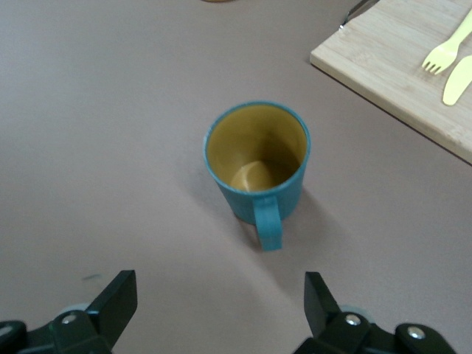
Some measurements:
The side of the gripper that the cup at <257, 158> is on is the right.
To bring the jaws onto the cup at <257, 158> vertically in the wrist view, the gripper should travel 7.2 centimeters up.
